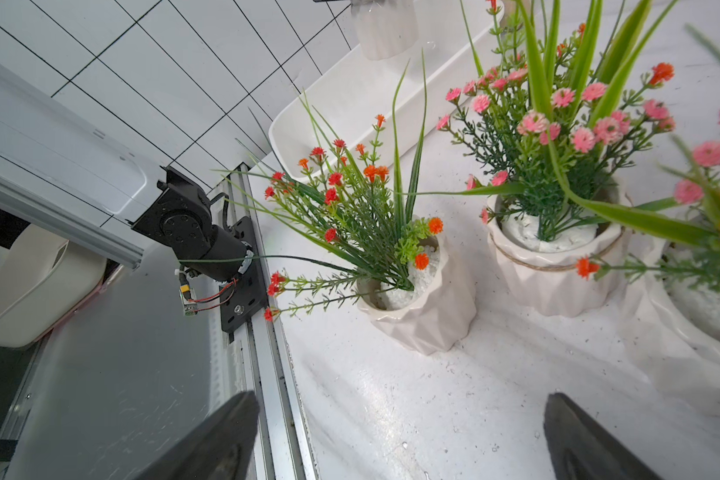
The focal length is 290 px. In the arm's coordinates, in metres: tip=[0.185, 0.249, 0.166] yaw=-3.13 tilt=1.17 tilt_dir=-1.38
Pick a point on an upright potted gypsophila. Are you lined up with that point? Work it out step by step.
Upright potted gypsophila: pixel (384, 23)
Where the gripper would land if lowered straight down: (485, 452)
Gap right in the image ~ -0.035 m
Gap up in the image ~ 0.436 m
Image right, in the arm's axes = (cos(yaw), sin(yaw)) = (cos(-3.13), sin(-3.13)) = (-1.000, -0.012)
Image up, in the arm's axes = (-sin(yaw), cos(yaw)) = (0.012, -1.000)
Move = gap right * image right + gap up * image up = -0.035 * (-1.000, -0.012) + 0.436 * (0.012, -1.000) = (0.040, -0.436) m
Target = tip + move = (0.185, 0.249) + (0.040, -0.436) = (0.225, -0.187) m
Distance to move = sqrt(0.040**2 + (-0.436)**2) = 0.438 m
Lined up (within 0.02 m)? 0.438 >= 0.02, so no
